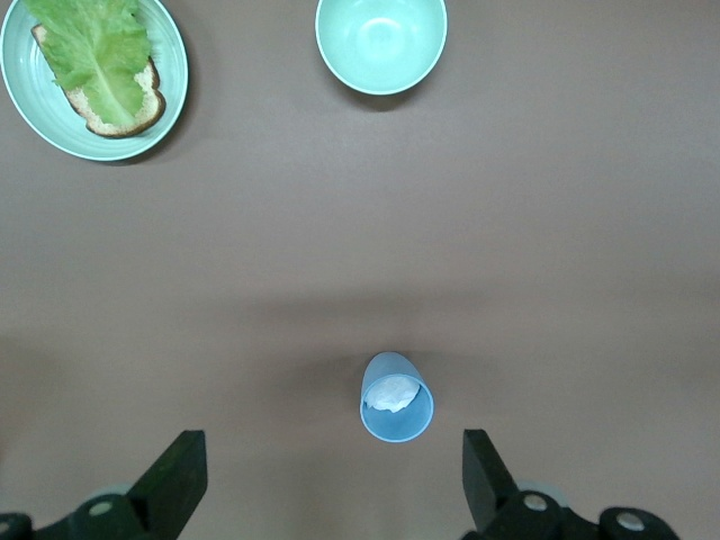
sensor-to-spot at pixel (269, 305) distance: 55cm
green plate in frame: Yes
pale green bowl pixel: (380, 43)
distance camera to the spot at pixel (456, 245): 54cm
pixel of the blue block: Not in this picture
